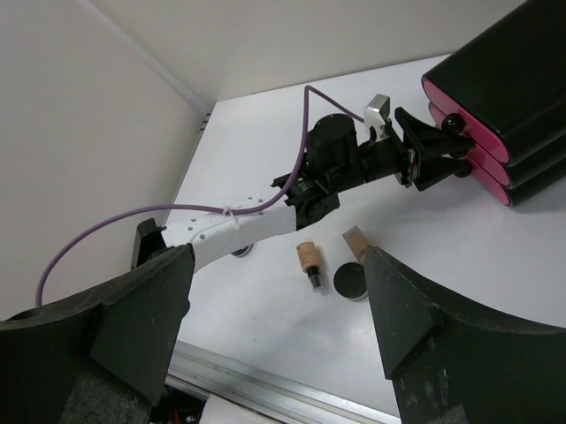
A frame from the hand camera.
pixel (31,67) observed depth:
74.7 cm
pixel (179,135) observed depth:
107.0 cm
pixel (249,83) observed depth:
99.2 cm
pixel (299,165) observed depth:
49.7 cm
